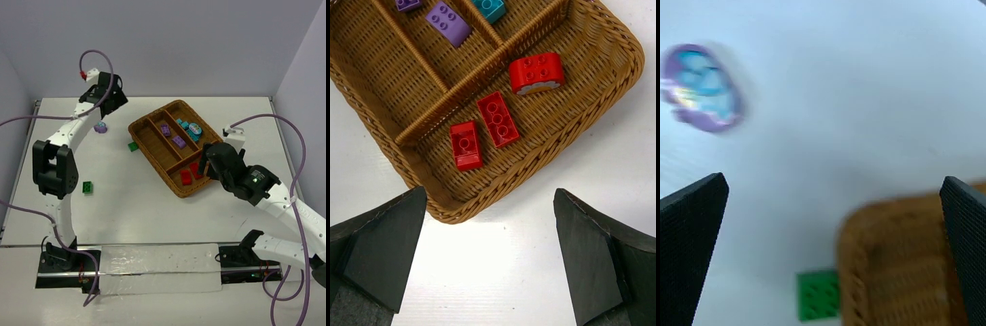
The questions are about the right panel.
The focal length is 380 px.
Set the gripper width for the rounded purple lego at (700, 87): how wide is it in m?
=> 0.048 meters.
How long is the rounded purple lego at (700, 87) from one end to the other in m?
=> 0.069 meters.
